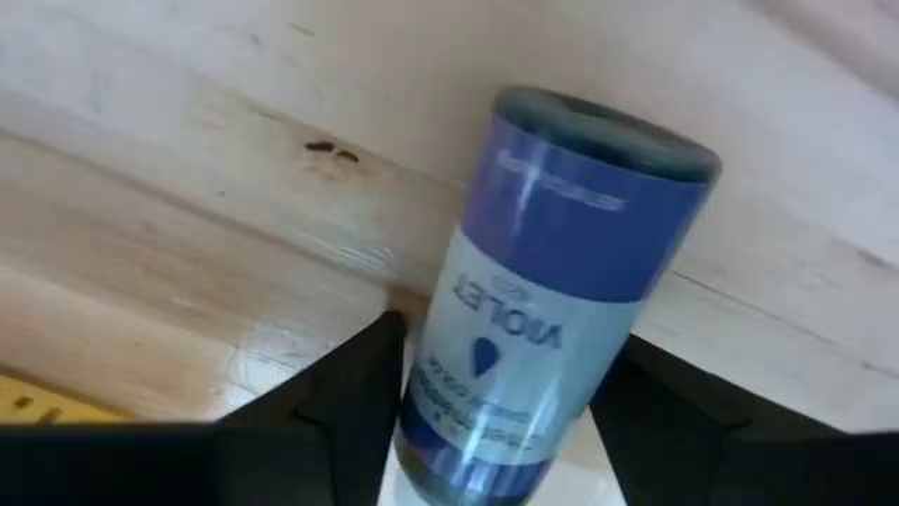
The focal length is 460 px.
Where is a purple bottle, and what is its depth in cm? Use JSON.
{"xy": [548, 297], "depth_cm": 6.7}
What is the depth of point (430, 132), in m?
0.082
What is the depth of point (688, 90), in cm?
7.8
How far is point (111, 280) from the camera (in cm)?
9.7
